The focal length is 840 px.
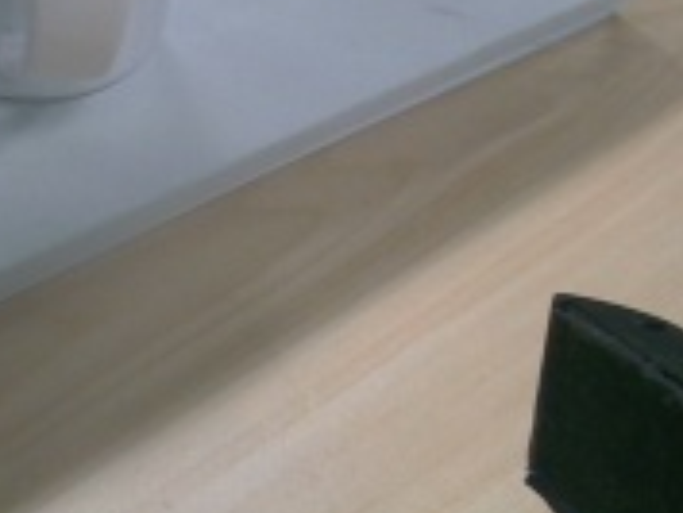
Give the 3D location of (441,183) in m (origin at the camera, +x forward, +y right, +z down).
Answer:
(0.274, 0.029, -0.022)

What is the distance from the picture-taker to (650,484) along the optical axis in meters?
0.09

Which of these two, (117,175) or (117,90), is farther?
(117,90)

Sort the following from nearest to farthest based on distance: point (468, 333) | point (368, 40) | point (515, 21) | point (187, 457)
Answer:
1. point (187, 457)
2. point (468, 333)
3. point (368, 40)
4. point (515, 21)

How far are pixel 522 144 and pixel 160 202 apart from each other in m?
0.14

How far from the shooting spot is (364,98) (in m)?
0.27

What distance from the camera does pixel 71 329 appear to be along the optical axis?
0.644 ft

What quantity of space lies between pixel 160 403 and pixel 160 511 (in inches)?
1.05

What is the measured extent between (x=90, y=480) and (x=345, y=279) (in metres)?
0.09

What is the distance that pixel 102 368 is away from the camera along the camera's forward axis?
192 mm

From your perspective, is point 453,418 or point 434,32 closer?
point 453,418

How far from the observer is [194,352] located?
0.20 m

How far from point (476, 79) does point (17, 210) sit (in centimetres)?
18.2

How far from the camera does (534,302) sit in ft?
0.82

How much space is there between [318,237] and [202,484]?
0.282 feet

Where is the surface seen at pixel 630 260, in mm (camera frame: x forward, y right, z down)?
(275, 83, 2)

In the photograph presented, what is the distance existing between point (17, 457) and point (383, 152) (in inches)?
6.07

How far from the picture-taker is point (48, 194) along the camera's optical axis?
203mm

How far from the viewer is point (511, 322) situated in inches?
9.56

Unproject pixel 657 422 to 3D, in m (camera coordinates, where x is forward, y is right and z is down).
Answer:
(0.086, 0.029, 0.016)

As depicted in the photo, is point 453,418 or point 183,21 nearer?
point 453,418

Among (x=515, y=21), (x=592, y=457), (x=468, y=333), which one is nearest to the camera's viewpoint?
(x=592, y=457)

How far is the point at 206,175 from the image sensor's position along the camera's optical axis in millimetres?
224
